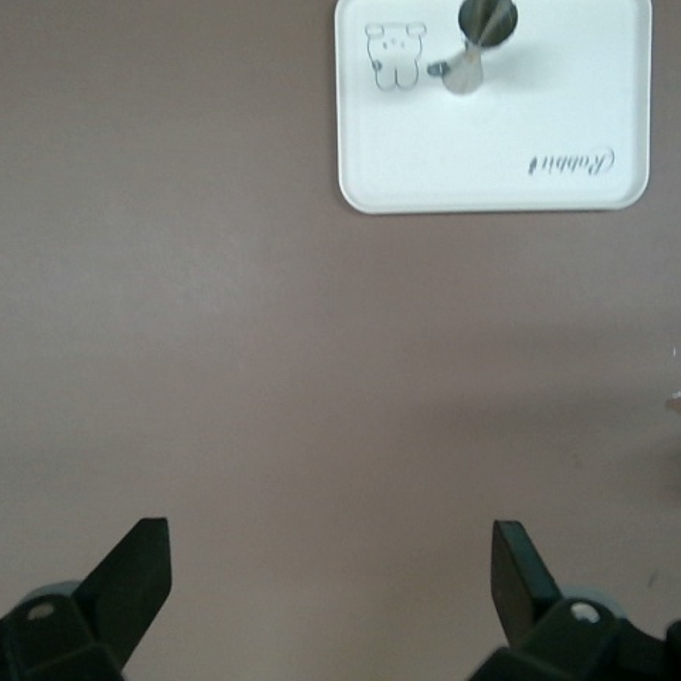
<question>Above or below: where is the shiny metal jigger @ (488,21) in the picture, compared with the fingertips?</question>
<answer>In the picture, the shiny metal jigger @ (488,21) is above the fingertips.</answer>
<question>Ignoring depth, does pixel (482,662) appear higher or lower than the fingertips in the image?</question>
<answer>In the image, pixel (482,662) appears lower than the fingertips.</answer>
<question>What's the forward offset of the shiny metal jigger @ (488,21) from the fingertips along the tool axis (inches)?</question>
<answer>It's 11.8 in.</answer>
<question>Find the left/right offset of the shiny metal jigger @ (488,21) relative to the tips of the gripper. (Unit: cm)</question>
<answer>About 10.9 cm to the right, I think.</answer>
